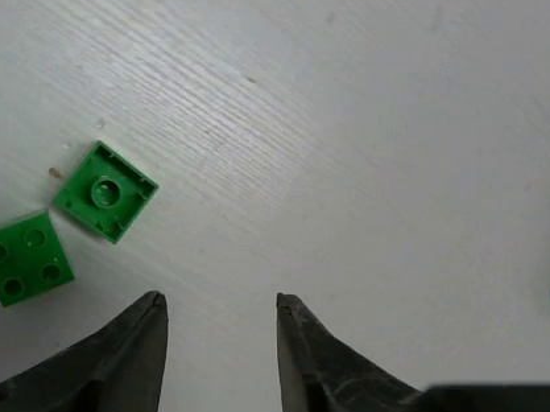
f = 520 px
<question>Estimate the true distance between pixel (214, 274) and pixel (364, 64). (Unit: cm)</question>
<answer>About 13.3 cm.</answer>
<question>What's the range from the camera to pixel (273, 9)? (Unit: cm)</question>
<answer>About 25.5 cm.</answer>
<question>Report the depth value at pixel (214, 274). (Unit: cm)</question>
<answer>About 25.9 cm.</answer>
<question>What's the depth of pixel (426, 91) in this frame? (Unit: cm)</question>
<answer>About 29.6 cm.</answer>
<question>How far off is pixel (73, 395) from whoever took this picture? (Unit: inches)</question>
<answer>About 2.8 in.</answer>
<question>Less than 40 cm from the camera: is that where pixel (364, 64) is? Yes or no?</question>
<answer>Yes.</answer>
